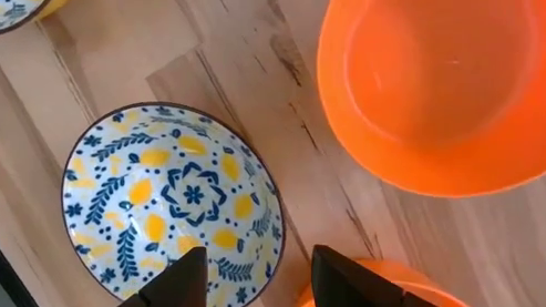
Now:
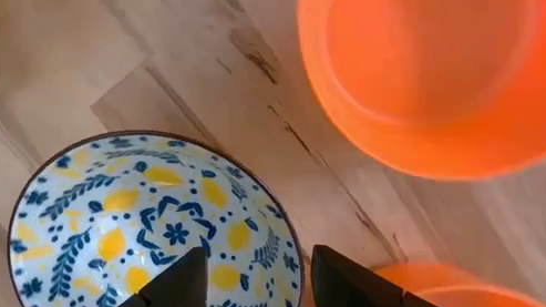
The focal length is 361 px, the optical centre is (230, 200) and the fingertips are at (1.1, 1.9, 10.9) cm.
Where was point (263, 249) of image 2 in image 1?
[260, 221]
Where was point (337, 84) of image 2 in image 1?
[350, 97]
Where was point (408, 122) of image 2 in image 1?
[404, 141]
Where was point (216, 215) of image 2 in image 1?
[229, 186]
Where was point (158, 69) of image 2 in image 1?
[206, 55]
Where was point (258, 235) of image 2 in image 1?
[258, 208]
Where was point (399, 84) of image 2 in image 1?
[403, 107]
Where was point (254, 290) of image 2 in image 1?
[246, 253]
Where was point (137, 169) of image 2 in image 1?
[173, 134]
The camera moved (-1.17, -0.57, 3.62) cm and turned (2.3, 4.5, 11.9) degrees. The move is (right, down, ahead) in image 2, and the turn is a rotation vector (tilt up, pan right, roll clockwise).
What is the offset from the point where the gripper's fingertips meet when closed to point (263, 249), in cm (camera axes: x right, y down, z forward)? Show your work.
Match in image 1: (260, 221)
Lens distortion: small
Corrected for the turn = (260, 221) rotated by (-2.3, -4.5, -11.9) degrees = (237, 232)
Disparity in x = 237 - 263 = -26 px
Pixels from centre = 237 - 230 = 7 px
Depth = (focal length * move right - pixels from centre * move ahead) / disparity = (361 * (-1.17) - 7 * 3.62) / (-26) = (-422.37 - 25.34) / (-26) = -447.71 / (-26) = 17.2 cm
Right of the camera = (x - centre x) * depth / focal length = (263 - 230) * 17.2 / 361 = 1.6 cm
Down from the camera = (y - centre y) * depth / focal length = (249 - 200) * 17.2 / 361 = 2.3 cm
Offset = (right, down, depth) - fingertips = (1.6, 2.3, 17.2) - (1.1, 1.9, 10.9) = (0.5, 0.4, 6.3) cm
If I closed now, would that point be between the fingertips? no
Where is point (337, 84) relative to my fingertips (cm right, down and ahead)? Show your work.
Match in image 1: (350, 97)
Lens distortion: small
Corrected for the turn = (350, 97) rotated by (-2.3, -4.5, -11.9) degrees = (297, 95)
Disparity in x = 297 - 337 = -40 px
Pixels from centre = 297 - 230 = 67 px
Depth = (focal length * move right - pixels from centre * move ahead) / disparity = (361 * (-1.17) - 67 * 3.62) / (-40) = (-422.37 - 242.54) / (-40) = -664.91 / (-40) = 16.6 cm
Right of the camera = (x - centre x) * depth / focal length = (337 - 230) * 16.6 / 361 = 4.9 cm
Down from the camera = (y - centre y) * depth / focal length = (84 - 200) * 16.6 / 361 = -5.3 cm
Offset = (right, down, depth) - fingertips = (4.9, -5.3, 16.6) - (1.1, 1.9, 10.9) = (3.8, -7.2, 5.7) cm
If I closed now, would that point be between the fingertips? no
